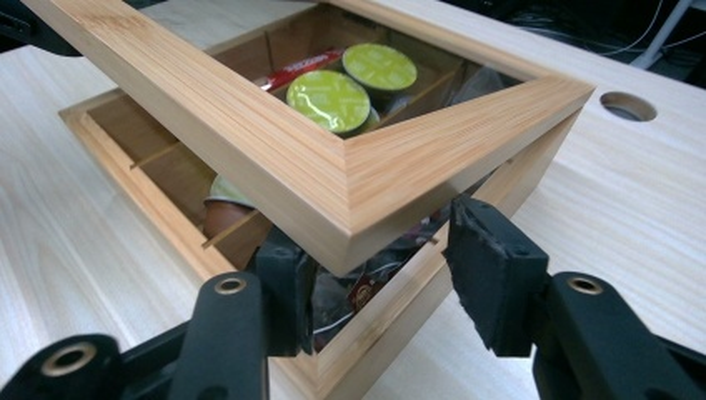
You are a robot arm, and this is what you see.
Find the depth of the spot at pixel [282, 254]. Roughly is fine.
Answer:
7 centimeters
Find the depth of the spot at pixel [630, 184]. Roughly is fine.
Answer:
28 centimeters
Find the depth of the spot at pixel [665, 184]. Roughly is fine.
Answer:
28 centimeters
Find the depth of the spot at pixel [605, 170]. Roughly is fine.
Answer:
29 centimeters
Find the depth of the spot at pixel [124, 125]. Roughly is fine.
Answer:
24 centimeters
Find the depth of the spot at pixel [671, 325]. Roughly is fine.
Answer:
21 centimeters
